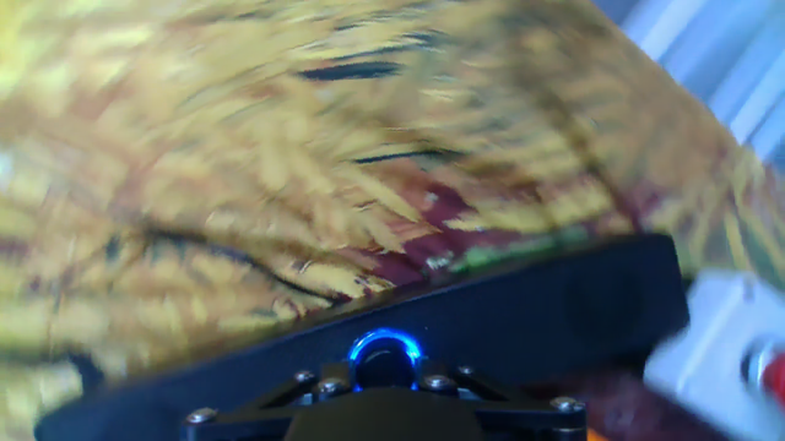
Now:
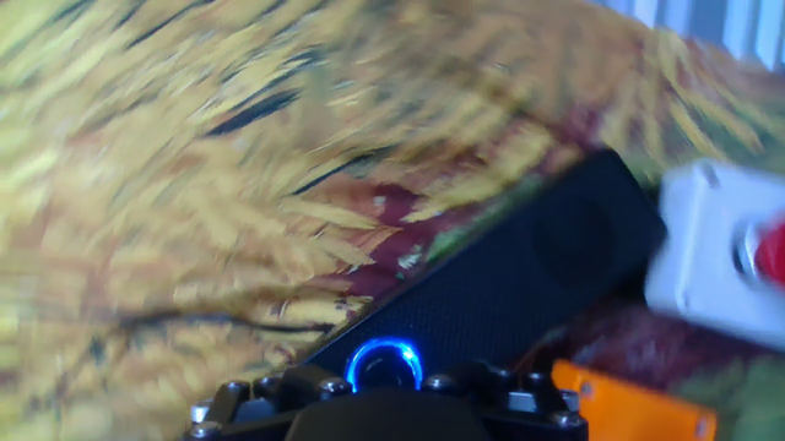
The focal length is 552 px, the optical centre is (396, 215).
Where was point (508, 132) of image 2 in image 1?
[574, 182]
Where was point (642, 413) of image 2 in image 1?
out of view
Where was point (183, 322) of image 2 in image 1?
[205, 249]
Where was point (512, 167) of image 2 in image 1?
[564, 213]
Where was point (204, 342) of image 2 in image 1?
[219, 275]
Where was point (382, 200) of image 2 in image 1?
[433, 198]
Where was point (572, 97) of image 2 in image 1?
[643, 174]
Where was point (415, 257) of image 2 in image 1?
[444, 261]
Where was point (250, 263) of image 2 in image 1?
[290, 213]
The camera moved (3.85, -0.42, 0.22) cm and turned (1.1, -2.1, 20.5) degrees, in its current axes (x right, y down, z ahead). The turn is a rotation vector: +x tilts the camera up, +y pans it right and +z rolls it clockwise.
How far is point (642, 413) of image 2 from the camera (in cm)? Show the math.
Match in image 1: out of view, so can't triangulate
Estimated depth ≈ 26.1 cm
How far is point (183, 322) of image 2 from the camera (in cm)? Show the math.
Match in image 1: (205, 249)
Lens distortion: small
Without the rotation = (205, 249) rotated by (-1.1, 2.1, -20.5) degrees = (252, 320)
Shift in x = 252 − 183 = 69 px
Pixels from centre = 252 − 396 = -144 px
Depth = (focal length × move right − pixels from centre × move ahead) ÷ shift = (552 × 3.85 − (-144) × 0.22) ÷ 69 = (2125.2 − (-31.68)) ÷ 69 = 2156.88 ÷ 69 = 31.3 cm
